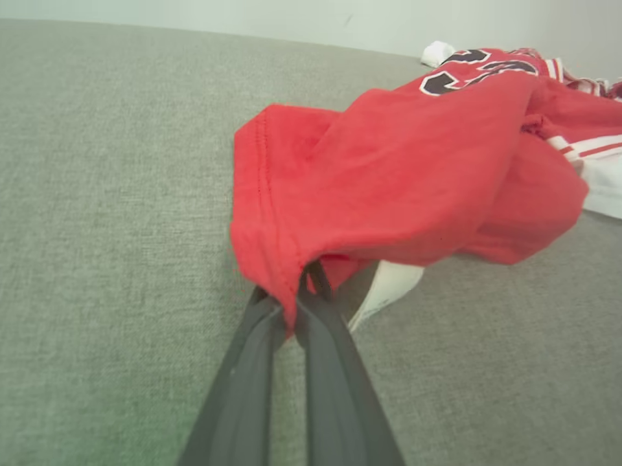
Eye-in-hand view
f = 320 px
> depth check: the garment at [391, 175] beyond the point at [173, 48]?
No.
